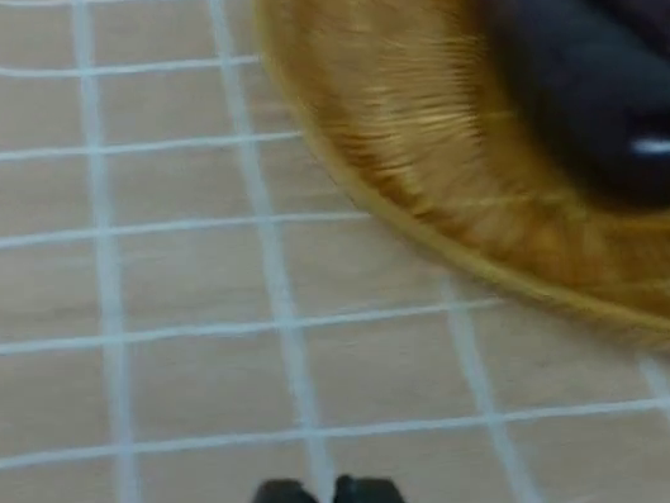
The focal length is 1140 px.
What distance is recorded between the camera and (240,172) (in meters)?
0.35

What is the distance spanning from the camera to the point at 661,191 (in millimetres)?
328

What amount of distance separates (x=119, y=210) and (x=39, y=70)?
70 millimetres

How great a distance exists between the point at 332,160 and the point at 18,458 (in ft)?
0.39

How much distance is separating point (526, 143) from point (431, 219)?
0.163 ft

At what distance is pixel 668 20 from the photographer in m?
0.35

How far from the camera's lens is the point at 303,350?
0.31 m

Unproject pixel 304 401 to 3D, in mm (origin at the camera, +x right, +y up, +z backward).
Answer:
(-8, -39, -296)

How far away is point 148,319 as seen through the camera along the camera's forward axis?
31.0cm

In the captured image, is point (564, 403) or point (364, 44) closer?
point (564, 403)

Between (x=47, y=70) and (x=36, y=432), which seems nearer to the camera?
(x=36, y=432)

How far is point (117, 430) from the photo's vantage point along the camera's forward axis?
0.29 m

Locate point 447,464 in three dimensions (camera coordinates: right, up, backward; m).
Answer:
(0.028, -0.053, -0.286)

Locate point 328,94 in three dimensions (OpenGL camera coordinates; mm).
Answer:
(-2, 49, -356)

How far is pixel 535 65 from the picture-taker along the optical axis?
0.35 meters

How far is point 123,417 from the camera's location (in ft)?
0.95

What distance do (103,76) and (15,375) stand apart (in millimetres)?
121

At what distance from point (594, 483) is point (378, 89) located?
0.15 metres

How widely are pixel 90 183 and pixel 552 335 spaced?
5.65 inches

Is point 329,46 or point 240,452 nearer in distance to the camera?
point 240,452

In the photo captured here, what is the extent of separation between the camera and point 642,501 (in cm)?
28.3
